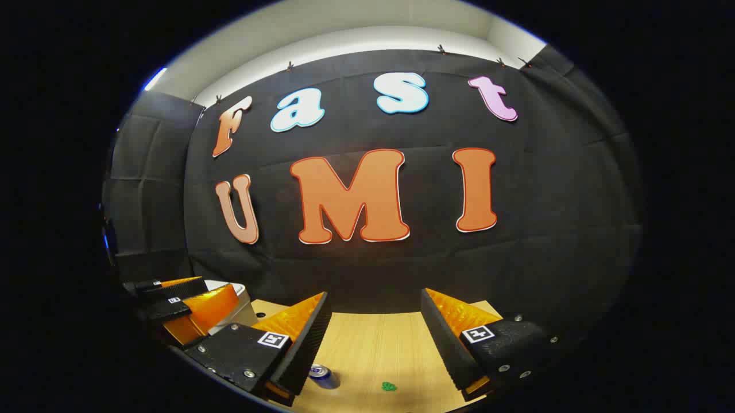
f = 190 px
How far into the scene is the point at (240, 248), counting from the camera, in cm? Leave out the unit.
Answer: 63.7
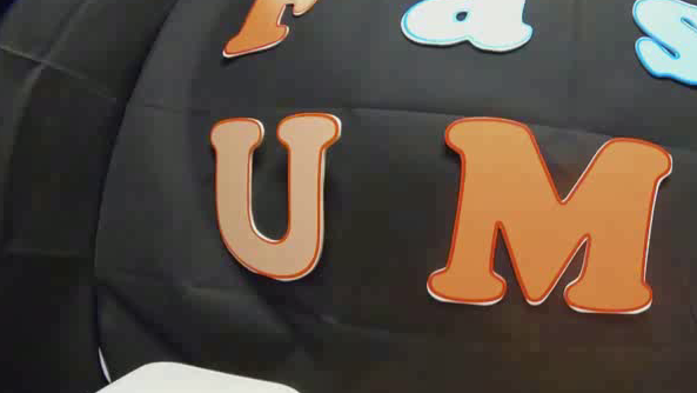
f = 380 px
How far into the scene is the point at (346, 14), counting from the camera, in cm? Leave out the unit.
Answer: 76.9
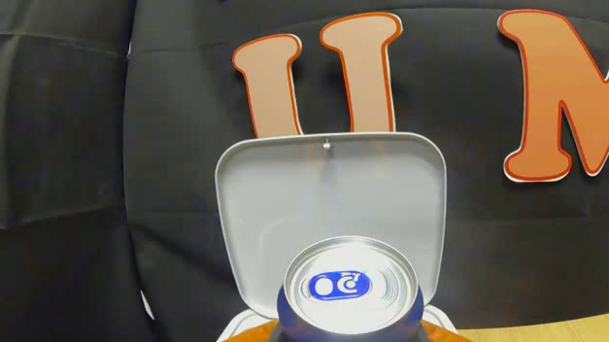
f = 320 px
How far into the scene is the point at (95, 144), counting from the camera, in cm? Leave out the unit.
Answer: 59.4
